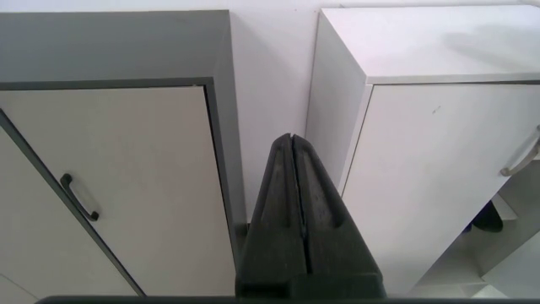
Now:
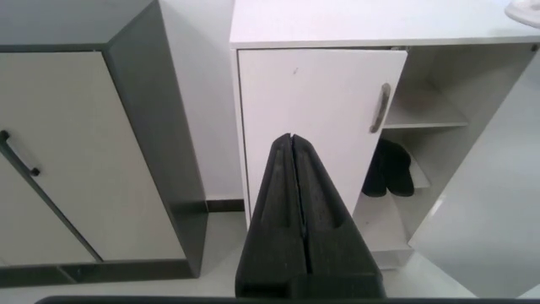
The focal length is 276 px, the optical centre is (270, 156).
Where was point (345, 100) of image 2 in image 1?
[483, 142]
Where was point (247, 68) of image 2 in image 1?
[379, 105]
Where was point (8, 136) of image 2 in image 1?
[71, 179]
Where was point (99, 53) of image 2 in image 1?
[201, 88]
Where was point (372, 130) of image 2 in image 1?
[505, 173]
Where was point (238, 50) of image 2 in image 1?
[374, 85]
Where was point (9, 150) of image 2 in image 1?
[70, 194]
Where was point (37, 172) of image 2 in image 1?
[96, 217]
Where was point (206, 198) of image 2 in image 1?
[247, 221]
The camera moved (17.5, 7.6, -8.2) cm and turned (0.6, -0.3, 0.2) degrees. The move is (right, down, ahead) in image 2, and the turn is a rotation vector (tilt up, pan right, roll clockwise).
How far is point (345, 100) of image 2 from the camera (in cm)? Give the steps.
In image 1: (483, 142)
Lens distortion: small
Without the rotation = (483, 142) rotated by (-0.6, 0.3, -0.2) degrees = (485, 144)
Parallax in x = 485 − 345 = 140 px
Pixels from centre = 485 − 270 = 215 px
Depth = (focal length × move right − pixels from centre × move ahead) ÷ parallax = (276 × 17.5 − 215 × (-8.2)) ÷ 140 = (4830 − (-1763)) ÷ 140 = 6593 ÷ 140 = 47.1 cm
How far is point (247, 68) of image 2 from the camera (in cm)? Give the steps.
In image 1: (379, 105)
Lens distortion: small
Without the rotation = (379, 105) rotated by (-0.6, 0.3, -0.2) degrees = (380, 107)
Parallax in x = 380 − 247 = 133 px
Pixels from centre = 380 − 270 = 110 px
Depth = (focal length × move right − pixels from centre × move ahead) ÷ parallax = (276 × 17.5 − 110 × (-8.2)) ÷ 133 = (4830 − (-902)) ÷ 133 = 5732 ÷ 133 = 43.1 cm
